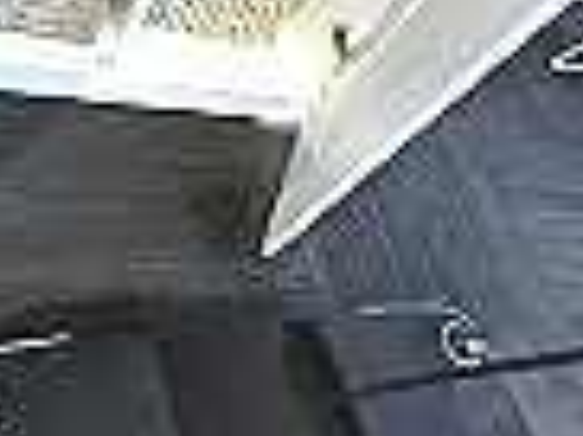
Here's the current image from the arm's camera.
So how far away from us is the spot at pixel <509, 3> in this picture? Measure in cm. Use a full sentence.
Measured from the camera, the spot at pixel <509, 3> is 59.6 centimetres away.
Tell me how far it is between the spot at pixel <509, 3> and the spot at pixel <265, 137>. Measure in cm. Use a full sentence.
The direct distance between the spot at pixel <509, 3> and the spot at pixel <265, 137> works out to 58.7 centimetres.
Does the spot at pixel <201, 285> appear closer to the camera than the spot at pixel <265, 137> in this picture? Yes or no?
yes
Order the spot at pixel <349, 240> and the spot at pixel <483, 150> by distance to the camera: which is closest? Use a full sentence.
Of the spot at pixel <349, 240> and the spot at pixel <483, 150>, the lower depth value goes to the spot at pixel <349, 240>.
Measure the spot at pixel <201, 285> to the spot at pixel <426, 349>, straight line. Measure in cm. Use a full sentence.
A straight line from the spot at pixel <201, 285> to the spot at pixel <426, 349> would be 36.1 centimetres long.
What distance is there between the spot at pixel <349, 240> and the spot at pixel <227, 208>? Measure in cm. Use a full sentence.
The segment joining the spot at pixel <349, 240> and the spot at pixel <227, 208> has a length of 25.3 centimetres.
Which has the larger depth value, the spot at pixel <426, 349> or the spot at pixel <227, 208>? Use a full sentence.
Of the pair the spot at pixel <426, 349> and the spot at pixel <227, 208>, the one farther out is the spot at pixel <227, 208>.
